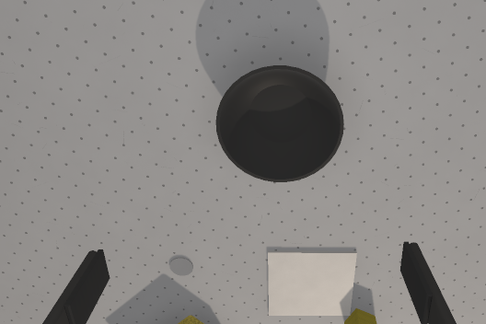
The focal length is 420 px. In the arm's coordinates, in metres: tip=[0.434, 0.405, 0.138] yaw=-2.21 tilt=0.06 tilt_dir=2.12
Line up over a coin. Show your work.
Coin: pixel (181, 266)
Spot straight below the gripper: (274, 72)
Error right in the image ~ -0.105 m
Error up in the image ~ -0.219 m
Image right, in the arm's axes = (cos(yaw), sin(yaw)) = (cos(-2.21), sin(-2.21)) = (-0.597, -0.803)
Image up, in the arm's axes = (-sin(yaw), cos(yaw)) = (0.803, -0.597)
Move = error right * image right + error up * image up = -0.105 * (-0.597, -0.803) + (-0.219) * (0.803, -0.597) = (-0.113, 0.215) m
Goal = tip + move = (0.434, 0.405) + (-0.113, 0.215) = (0.321, 0.620) m
Distance to move = sqrt((-0.113)**2 + 0.215**2) = 0.243 m
Lined up before the move (within 0.02 m)? 0.243 >= 0.02, so no
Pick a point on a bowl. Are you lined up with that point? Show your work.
Bowl: pixel (280, 123)
Spot straight below the gripper: (274, 72)
Error right in the image ~ 0.004 m
Error up in the image ~ -0.051 m
Image right, in the arm's axes = (cos(yaw), sin(yaw)) = (cos(-2.21), sin(-2.21)) = (-0.597, -0.803)
Image up, in the arm's axes = (-sin(yaw), cos(yaw)) = (0.803, -0.597)
Move = error right * image right + error up * image up = 0.004 * (-0.597, -0.803) + (-0.051) * (0.803, -0.597) = (-0.043, 0.027) m
Goal = tip + move = (0.434, 0.405) + (-0.043, 0.027) = (0.391, 0.432) m
Distance to move = sqrt((-0.043)**2 + 0.027**2) = 0.051 m
Lined up (within 0.02 m)? 0.051 >= 0.02, so no
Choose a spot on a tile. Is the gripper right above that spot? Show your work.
Tile: pixel (310, 283)
Spot straight below the gripper: (274, 72)
Error right in the image ~ 0.034 m
Error up in the image ~ -0.244 m
Image right, in the arm's axes = (cos(yaw), sin(yaw)) = (cos(-2.21), sin(-2.21)) = (-0.597, -0.803)
Image up, in the arm's axes = (-sin(yaw), cos(yaw)) = (0.803, -0.597)
Move = error right * image right + error up * image up = 0.034 * (-0.597, -0.803) + (-0.244) * (0.803, -0.597) = (-0.216, 0.118) m
Goal = tip + move = (0.434, 0.405) + (-0.216, 0.118) = (0.218, 0.523) m
Distance to move = sqrt((-0.216)**2 + 0.118**2) = 0.246 m
Lined up (within 0.02 m)? 0.246 >= 0.02, so no
